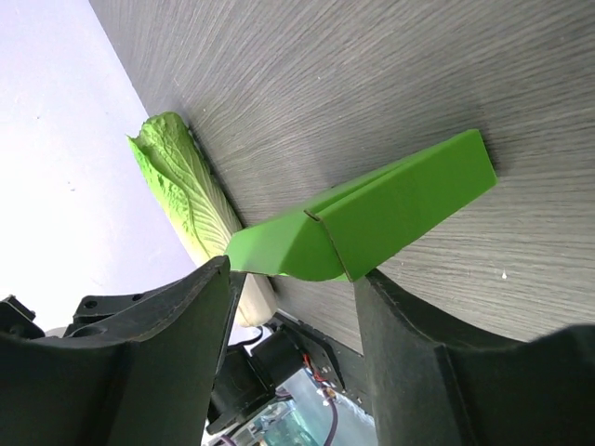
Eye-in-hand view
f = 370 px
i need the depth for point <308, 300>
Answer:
42.0 centimeters
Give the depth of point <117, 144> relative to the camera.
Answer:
65.9 centimeters
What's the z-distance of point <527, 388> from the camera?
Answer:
4.4 centimeters
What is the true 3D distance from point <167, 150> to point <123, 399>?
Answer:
41.1 centimeters
